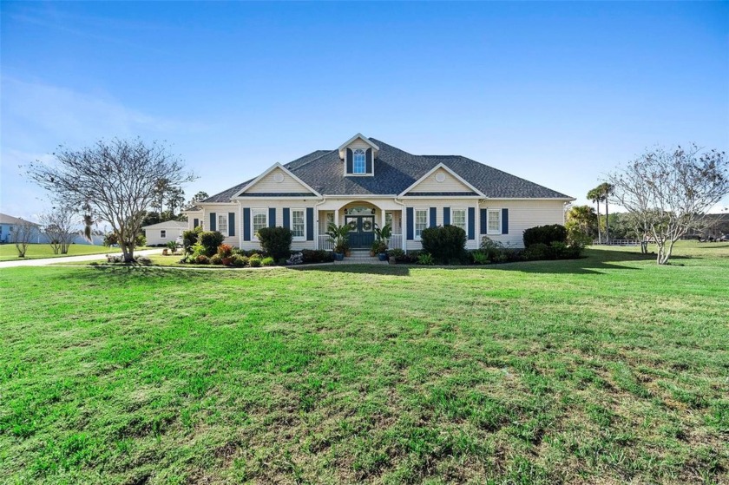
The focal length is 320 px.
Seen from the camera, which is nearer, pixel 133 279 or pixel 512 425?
pixel 512 425

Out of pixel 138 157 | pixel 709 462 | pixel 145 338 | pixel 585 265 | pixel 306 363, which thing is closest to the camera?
pixel 709 462

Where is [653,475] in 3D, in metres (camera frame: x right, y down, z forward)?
(2.32, 1.87, 2.55)

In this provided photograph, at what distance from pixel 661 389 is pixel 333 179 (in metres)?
19.2

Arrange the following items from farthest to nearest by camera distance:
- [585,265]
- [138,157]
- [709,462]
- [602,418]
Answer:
[138,157]
[585,265]
[602,418]
[709,462]

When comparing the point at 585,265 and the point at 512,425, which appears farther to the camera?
the point at 585,265

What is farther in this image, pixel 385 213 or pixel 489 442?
pixel 385 213

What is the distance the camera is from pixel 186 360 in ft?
15.0

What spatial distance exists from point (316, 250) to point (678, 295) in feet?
47.5

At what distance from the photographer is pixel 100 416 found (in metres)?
3.36

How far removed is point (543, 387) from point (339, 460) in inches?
102

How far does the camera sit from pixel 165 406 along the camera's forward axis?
3504 mm

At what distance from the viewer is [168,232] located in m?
48.3

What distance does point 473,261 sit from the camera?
1667cm

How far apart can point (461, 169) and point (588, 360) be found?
2073cm

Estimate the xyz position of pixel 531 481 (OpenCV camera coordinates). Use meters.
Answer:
(1.32, 1.88, 2.50)

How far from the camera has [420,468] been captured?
265 cm

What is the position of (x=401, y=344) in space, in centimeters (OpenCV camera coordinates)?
(59, 162, 505)

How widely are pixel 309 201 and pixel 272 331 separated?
46.7 feet

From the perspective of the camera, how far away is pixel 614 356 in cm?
455

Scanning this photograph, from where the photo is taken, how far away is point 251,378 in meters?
4.03

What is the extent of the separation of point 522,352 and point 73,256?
100 feet

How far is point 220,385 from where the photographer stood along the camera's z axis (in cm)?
388
